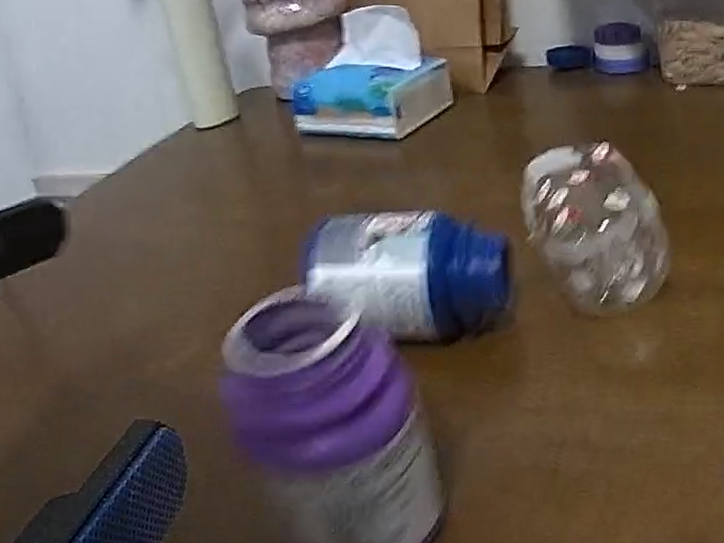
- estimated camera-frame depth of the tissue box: 61 centimetres
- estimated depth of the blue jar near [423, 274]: 30 centimetres
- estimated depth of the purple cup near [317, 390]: 19 centimetres
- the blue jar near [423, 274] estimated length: 10 centimetres
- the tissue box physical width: 7 centimetres
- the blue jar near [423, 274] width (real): 6 centimetres
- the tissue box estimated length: 16 centimetres
